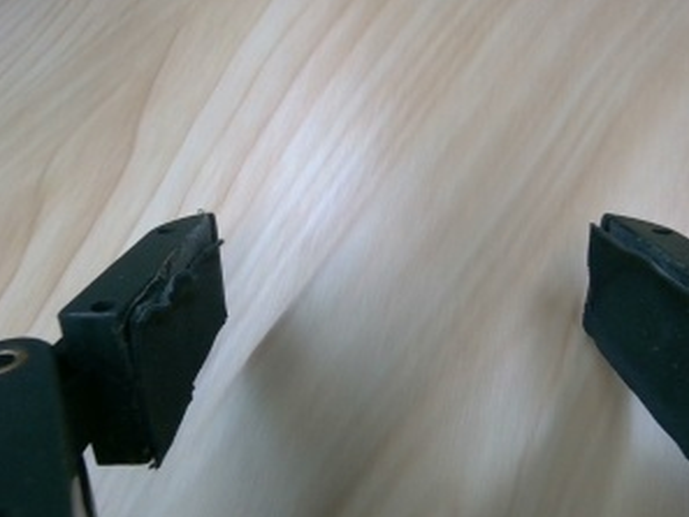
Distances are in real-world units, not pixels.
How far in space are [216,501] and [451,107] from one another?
0.106 meters

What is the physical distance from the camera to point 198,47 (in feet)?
0.499

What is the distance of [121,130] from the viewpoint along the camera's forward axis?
0.144m

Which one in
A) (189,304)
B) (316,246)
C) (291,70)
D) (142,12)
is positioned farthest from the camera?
(142,12)

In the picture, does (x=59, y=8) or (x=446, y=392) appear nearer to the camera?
(x=446, y=392)

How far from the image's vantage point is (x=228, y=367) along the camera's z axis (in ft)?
0.365

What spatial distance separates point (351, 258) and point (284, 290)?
1.7 centimetres

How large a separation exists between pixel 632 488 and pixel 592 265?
0.042 m

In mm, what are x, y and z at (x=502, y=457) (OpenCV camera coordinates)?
(30, 38, 95)

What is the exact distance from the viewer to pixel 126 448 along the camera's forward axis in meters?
0.071

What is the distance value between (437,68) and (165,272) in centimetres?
9.3

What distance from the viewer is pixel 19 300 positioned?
0.416 feet

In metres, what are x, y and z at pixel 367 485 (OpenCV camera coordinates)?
(0.005, 0.044, 0.097)

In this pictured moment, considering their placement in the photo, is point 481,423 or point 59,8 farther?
point 59,8

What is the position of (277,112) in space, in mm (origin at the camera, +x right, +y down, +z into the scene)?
(-18, -40, 137)

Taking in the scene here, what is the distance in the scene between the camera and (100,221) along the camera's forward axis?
0.132 meters

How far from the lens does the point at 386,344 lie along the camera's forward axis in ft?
0.352

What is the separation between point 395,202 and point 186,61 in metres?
0.080

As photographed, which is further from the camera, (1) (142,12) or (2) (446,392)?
(1) (142,12)

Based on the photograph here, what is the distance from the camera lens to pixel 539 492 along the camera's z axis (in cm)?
9.1

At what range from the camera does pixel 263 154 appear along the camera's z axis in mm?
132

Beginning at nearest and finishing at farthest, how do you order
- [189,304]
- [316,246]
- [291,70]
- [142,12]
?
[189,304], [316,246], [291,70], [142,12]

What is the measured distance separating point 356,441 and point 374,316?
0.086ft
